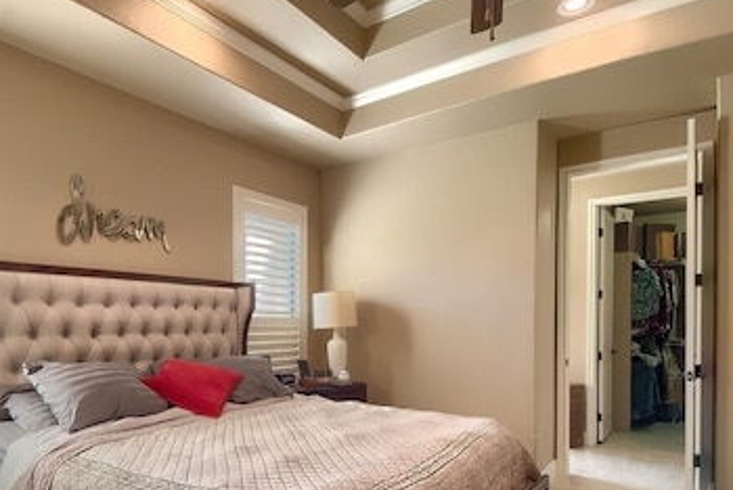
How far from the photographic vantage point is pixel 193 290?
3.39 metres

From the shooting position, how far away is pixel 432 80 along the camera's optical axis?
153 inches

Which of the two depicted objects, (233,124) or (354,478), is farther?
(233,124)

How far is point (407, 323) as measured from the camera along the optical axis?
4.37 metres

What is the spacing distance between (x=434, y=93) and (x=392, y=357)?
210 centimetres

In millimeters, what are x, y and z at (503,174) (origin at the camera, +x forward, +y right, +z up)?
(4143, 954, 473)

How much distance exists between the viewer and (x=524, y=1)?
11.0 feet

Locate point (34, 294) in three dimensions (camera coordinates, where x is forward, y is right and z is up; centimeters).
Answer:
(241, -181, -26)

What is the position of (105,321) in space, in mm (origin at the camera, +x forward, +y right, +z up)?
(2725, -1577, -457)

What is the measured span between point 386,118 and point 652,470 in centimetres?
368

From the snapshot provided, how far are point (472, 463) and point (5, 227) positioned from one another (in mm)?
2592

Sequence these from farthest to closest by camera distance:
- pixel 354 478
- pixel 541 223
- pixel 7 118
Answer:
1. pixel 541 223
2. pixel 7 118
3. pixel 354 478

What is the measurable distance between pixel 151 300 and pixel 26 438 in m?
1.33

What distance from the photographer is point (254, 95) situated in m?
3.35

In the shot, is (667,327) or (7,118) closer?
(7,118)

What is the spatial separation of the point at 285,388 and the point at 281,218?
1.76 m

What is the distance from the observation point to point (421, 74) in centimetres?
386

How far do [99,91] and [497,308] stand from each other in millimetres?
3177

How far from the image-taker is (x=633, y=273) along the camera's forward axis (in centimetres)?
674

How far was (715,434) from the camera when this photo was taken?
3.48 meters

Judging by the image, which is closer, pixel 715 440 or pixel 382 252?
pixel 715 440

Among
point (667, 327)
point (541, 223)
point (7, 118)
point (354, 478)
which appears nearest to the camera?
point (354, 478)

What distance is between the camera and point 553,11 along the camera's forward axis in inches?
132
